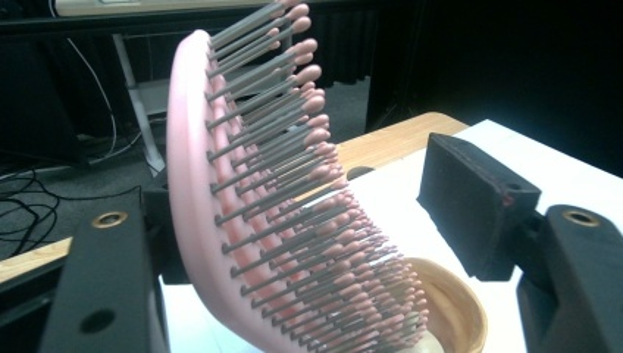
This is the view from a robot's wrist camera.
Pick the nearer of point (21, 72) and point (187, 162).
Point (187, 162).
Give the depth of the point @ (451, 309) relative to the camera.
7.3 inches.
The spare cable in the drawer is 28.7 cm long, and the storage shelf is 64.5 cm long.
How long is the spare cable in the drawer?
28.7 cm
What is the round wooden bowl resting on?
The wooden bowl is on the white surface of the table.
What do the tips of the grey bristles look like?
Small rounded pink beads
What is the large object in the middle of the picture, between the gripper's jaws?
A pink hairbrush
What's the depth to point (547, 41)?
39.8 inches.
